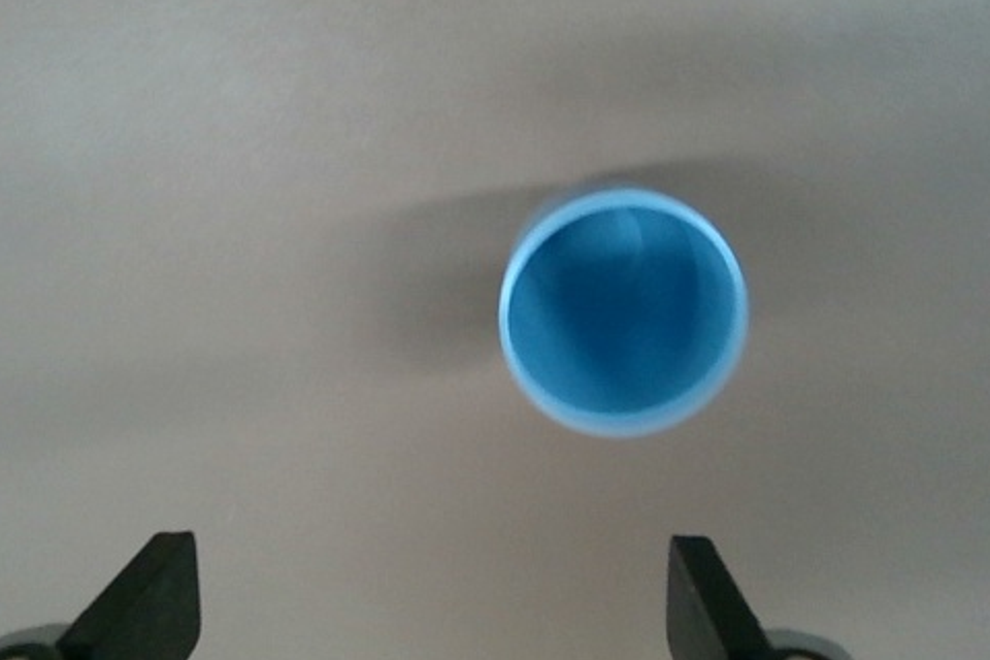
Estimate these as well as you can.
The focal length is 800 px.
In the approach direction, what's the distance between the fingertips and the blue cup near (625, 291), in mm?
189 millimetres
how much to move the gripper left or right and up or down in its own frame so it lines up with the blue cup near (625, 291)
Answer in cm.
Right 7.2 centimetres, up 4.1 centimetres
